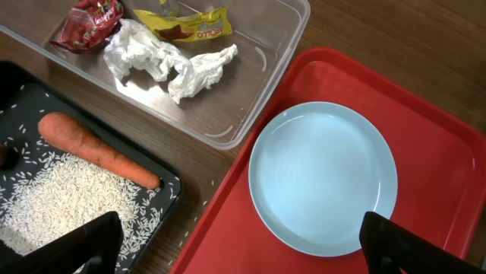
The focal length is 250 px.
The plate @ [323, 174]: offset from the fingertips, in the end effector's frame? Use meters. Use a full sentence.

In gripper coordinates, the offset from the fingertips to the plate @ [323, 174] is 0.103 m right, 0.110 m down and 0.194 m forward.

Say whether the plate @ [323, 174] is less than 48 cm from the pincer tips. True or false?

True.

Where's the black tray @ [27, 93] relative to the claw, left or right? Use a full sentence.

To bring the tool in line with the black tray @ [27, 93], nudge it left.

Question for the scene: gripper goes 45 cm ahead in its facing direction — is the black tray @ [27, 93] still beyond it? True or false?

False.

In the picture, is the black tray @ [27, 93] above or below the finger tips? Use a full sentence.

In the picture, the black tray @ [27, 93] is above the finger tips.

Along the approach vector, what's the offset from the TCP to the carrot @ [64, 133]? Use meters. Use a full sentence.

Only counting the approach direction, the carrot @ [64, 133] is forward of the fingertip plane by 0.178 m.

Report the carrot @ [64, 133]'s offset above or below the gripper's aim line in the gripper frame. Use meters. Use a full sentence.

The up/down move of the end effector in its own frame that lines it up with the carrot @ [64, 133] is 0.045 m down.

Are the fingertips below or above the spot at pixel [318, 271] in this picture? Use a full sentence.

The fingertips appear above the spot at pixel [318, 271] in the picture.

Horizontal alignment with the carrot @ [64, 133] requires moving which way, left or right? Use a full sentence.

To grasp the carrot @ [64, 133], the jaws have to slide left.

